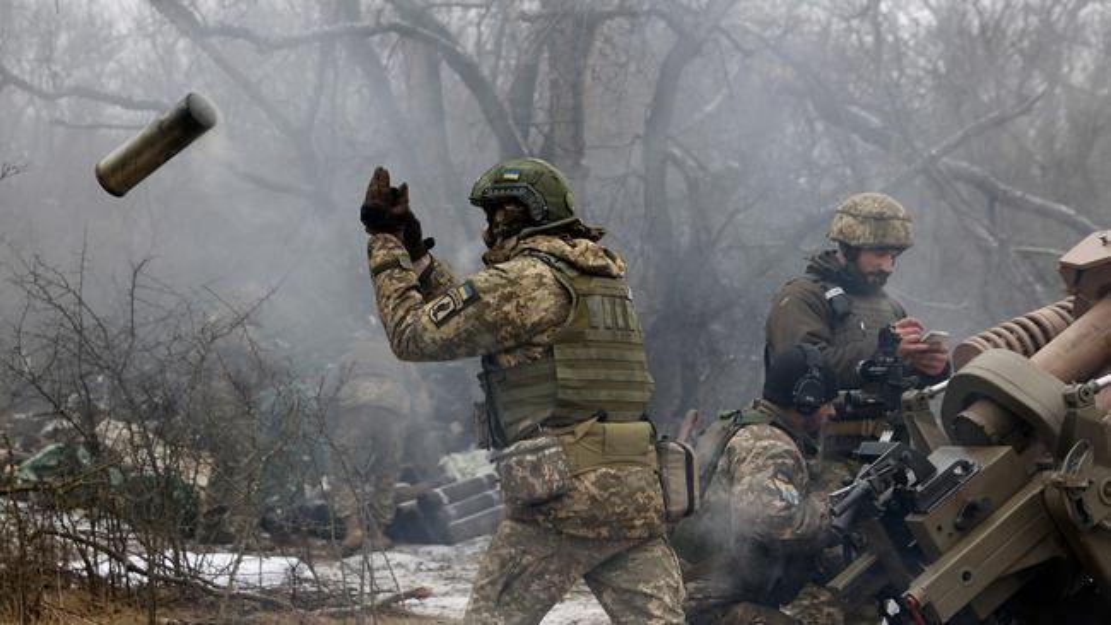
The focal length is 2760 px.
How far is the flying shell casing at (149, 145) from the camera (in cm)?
740.6
